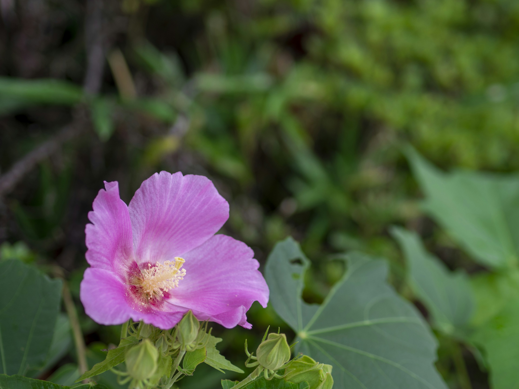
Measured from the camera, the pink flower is 34 cm away.
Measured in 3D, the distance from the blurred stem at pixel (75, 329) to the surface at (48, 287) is 6 cm.
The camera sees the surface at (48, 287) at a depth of 36 cm.
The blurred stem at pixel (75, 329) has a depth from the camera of 40 cm.
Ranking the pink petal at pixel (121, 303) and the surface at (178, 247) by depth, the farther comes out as the surface at (178, 247).
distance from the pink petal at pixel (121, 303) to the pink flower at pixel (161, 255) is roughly 6 cm
